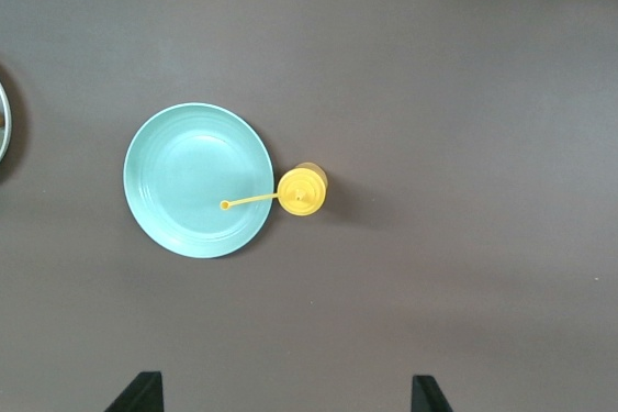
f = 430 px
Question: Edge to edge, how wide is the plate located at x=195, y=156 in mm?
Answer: Approximately 197 mm.

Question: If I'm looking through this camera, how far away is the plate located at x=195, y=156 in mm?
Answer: Approximately 560 mm.

